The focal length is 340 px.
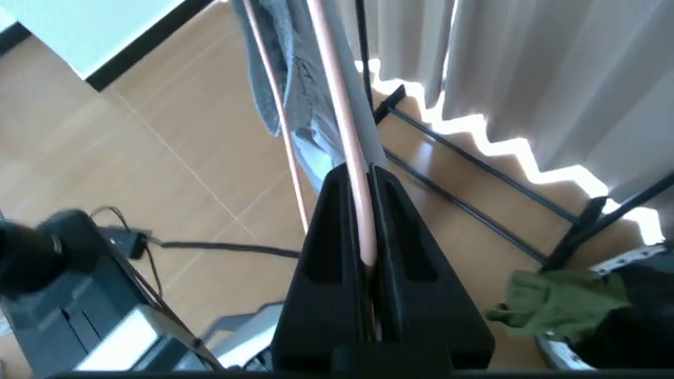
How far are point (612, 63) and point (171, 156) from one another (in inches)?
56.06

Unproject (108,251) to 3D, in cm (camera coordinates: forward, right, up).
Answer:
(45.7, -30.6, -8.3)

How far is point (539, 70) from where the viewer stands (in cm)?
82.4

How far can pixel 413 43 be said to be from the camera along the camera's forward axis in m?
1.020

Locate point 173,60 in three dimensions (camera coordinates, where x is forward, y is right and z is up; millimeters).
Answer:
(1610, -771, 606)

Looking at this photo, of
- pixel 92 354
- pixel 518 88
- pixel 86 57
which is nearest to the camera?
pixel 92 354

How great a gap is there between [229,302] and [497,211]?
890mm

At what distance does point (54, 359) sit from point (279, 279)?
721mm

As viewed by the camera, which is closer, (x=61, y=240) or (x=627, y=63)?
(x=61, y=240)

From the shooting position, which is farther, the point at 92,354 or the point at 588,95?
the point at 588,95

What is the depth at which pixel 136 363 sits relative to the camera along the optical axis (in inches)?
15.13

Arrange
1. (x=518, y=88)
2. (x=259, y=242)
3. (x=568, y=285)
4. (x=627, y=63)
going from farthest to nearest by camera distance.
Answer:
1. (x=259, y=242)
2. (x=518, y=88)
3. (x=627, y=63)
4. (x=568, y=285)

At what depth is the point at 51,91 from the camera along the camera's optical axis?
1.700 meters

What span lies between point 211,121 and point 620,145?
136.4cm

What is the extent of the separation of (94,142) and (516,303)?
1.706 m

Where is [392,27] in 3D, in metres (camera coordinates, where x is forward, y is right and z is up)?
(1.025, 0.164, 0.481)

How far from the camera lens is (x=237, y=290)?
1.119 meters

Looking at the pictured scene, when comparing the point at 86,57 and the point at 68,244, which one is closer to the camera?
the point at 68,244

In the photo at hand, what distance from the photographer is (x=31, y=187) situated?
148.1 centimetres

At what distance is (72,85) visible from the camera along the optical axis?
1683 mm

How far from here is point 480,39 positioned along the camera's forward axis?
85.3cm

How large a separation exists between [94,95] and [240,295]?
4.147 ft

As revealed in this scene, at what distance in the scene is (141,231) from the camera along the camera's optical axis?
128.1 centimetres
